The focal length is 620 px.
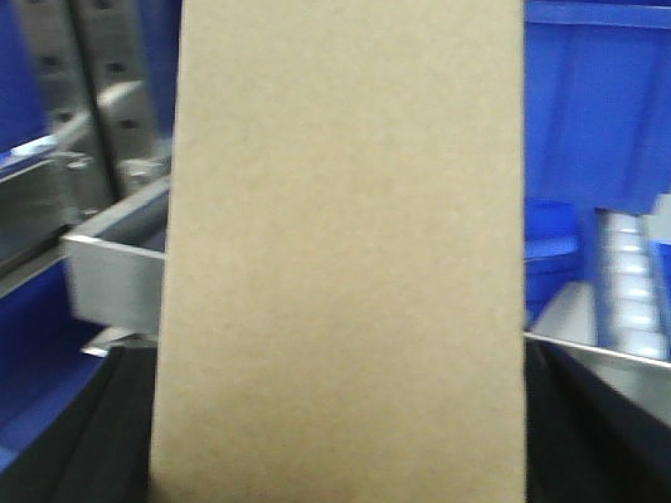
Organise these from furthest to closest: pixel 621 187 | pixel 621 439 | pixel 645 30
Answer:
1. pixel 621 187
2. pixel 645 30
3. pixel 621 439

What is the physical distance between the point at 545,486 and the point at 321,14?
0.07 metres

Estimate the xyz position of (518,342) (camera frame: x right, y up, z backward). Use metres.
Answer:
(0.025, -0.012, -0.086)

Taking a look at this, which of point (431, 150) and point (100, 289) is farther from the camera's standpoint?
point (100, 289)

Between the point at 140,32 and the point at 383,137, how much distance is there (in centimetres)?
50.4

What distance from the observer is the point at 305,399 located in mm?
86

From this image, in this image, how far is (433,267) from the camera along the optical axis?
0.278ft

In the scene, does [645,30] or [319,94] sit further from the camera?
[645,30]

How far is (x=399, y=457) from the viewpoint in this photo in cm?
8.6

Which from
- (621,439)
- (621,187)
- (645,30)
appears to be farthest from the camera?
(621,187)

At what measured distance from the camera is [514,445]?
0.09 meters

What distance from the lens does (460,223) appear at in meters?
0.09

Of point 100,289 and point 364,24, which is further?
point 100,289

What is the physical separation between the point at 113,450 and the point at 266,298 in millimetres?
27

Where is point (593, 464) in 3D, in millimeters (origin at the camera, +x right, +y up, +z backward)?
(34, -28, -86)

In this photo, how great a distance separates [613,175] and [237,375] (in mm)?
550

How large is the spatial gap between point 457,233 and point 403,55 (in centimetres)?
2.6

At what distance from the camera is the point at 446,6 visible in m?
0.09

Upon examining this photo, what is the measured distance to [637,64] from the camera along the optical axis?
19.18 inches

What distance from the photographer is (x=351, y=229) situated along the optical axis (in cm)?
8.5

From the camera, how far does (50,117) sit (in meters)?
0.55

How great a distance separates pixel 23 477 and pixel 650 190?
1.981 feet

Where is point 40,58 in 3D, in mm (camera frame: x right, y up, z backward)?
(-253, 167, -526)
